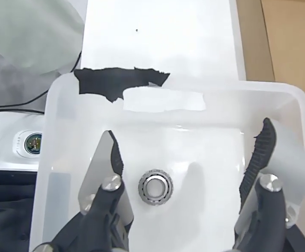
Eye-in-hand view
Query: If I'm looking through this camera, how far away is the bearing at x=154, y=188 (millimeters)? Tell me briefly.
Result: About 219 mm from the camera.
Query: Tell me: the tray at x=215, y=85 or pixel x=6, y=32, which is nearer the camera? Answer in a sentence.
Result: It looks like the tray at x=215, y=85 is nearer.
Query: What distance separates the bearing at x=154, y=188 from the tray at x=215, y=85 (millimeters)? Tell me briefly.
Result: Estimated: 125 mm.
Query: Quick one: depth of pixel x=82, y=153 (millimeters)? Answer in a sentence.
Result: It's about 243 mm away.
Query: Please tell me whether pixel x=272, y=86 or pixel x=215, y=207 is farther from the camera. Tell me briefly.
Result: Pixel x=215, y=207, I'd say.
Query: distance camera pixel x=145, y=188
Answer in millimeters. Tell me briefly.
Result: About 214 mm.
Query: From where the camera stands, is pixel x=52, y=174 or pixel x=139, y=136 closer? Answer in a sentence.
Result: Pixel x=52, y=174 is nearer the lens.
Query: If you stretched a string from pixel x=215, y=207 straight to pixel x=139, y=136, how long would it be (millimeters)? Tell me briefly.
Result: Around 118 mm, point to point.
